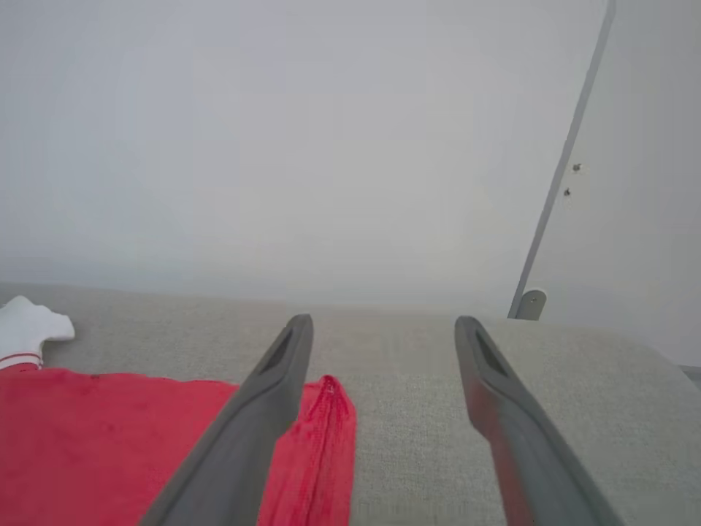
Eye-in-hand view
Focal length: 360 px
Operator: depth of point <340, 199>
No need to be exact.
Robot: 50 cm, roughly.
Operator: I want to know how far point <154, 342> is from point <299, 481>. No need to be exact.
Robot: It comes to 21 cm.
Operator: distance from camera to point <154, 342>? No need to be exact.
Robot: Somewhere near 36 cm.
